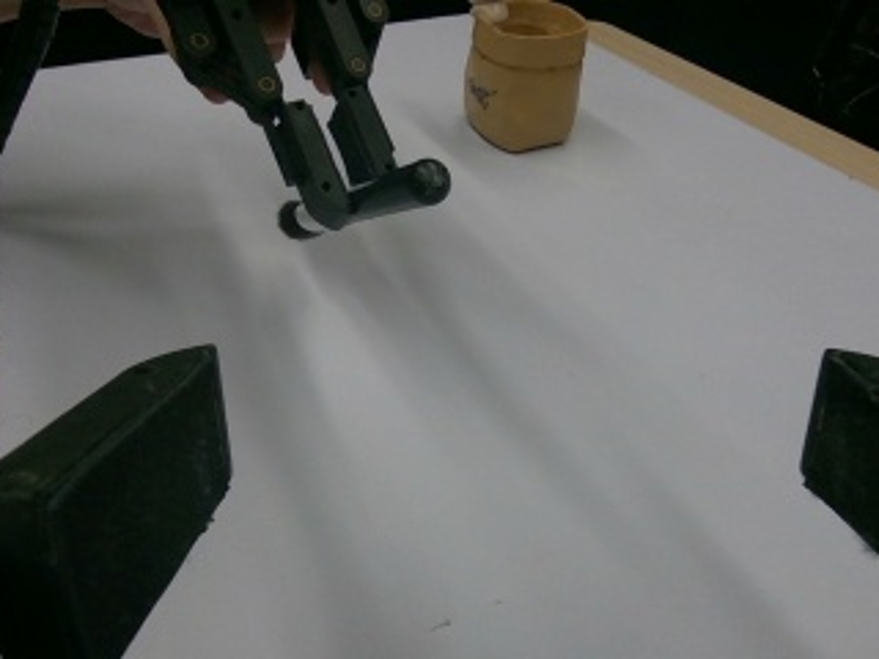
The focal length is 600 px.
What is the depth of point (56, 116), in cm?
42.6
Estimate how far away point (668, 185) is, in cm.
38.4
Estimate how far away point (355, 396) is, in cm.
25.0
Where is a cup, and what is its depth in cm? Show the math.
Pixel: (523, 75)
Edges: (468, 69), (577, 83)
Size in the image = sqrt((577 - 468)**2 + (83 - 69)**2) = 110 px
Actual size ~ 7.2 cm
Distance = focal length * actual size / size in the image = 600 * 7.2 / 110 = 39.3 cm
